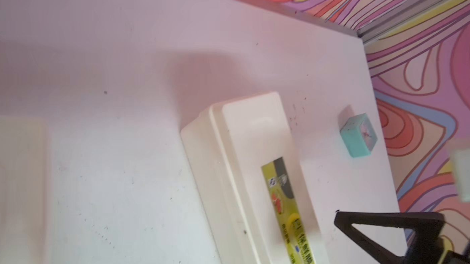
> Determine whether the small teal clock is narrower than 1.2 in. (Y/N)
N.
